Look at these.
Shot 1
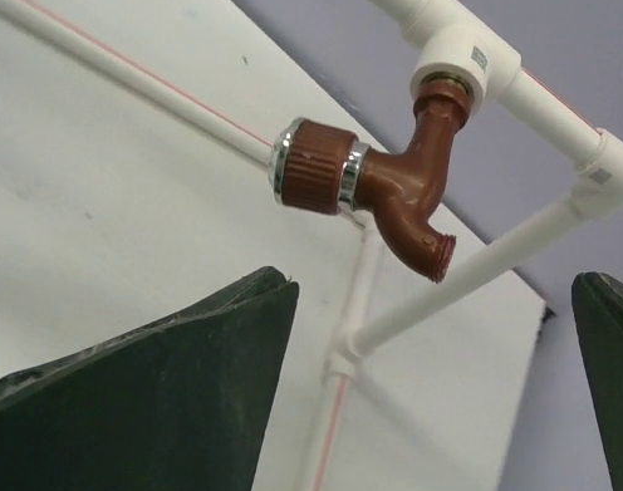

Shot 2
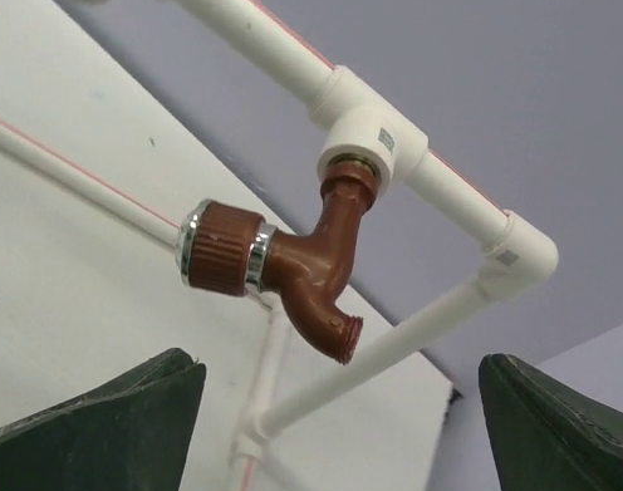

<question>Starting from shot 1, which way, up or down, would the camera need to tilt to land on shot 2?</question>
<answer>up</answer>
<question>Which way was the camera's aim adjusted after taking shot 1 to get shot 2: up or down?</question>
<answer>up</answer>
